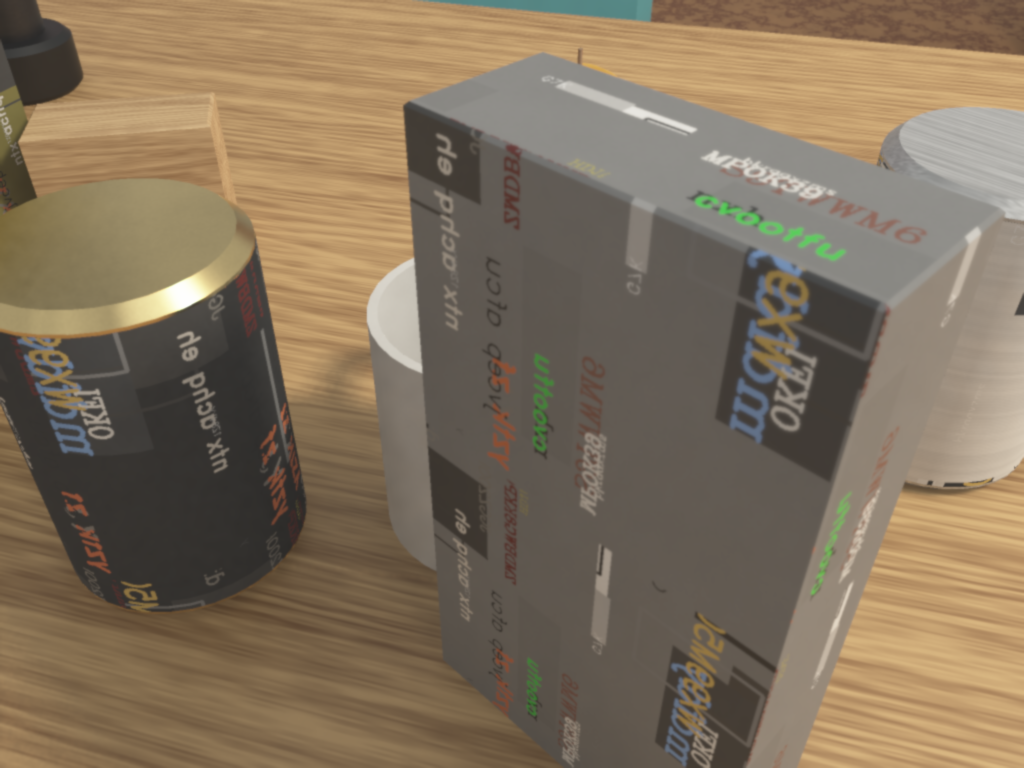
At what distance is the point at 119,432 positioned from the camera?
232 mm

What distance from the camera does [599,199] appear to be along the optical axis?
0.463 ft

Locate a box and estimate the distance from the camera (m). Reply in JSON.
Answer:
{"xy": [665, 404], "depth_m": 0.151}

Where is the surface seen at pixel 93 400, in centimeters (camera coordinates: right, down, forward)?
(-10.1, 0.4, 22.5)

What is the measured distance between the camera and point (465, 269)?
174 mm

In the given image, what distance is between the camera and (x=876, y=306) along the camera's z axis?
0.116 meters

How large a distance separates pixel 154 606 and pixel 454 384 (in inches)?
5.45

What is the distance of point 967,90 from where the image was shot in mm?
604

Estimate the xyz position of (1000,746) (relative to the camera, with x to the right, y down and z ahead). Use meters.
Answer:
(0.130, 0.097, 0.249)

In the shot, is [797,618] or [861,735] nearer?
[797,618]

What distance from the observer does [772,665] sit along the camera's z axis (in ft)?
0.533

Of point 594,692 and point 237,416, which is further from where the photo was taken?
point 237,416

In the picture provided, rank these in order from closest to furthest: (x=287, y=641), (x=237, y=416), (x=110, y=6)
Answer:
(x=237, y=416), (x=287, y=641), (x=110, y=6)

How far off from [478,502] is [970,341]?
0.546 feet

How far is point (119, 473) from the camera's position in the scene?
240mm

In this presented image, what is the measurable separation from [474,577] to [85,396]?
103 mm

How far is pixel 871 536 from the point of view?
0.170m

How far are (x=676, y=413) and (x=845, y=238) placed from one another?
3.9 centimetres
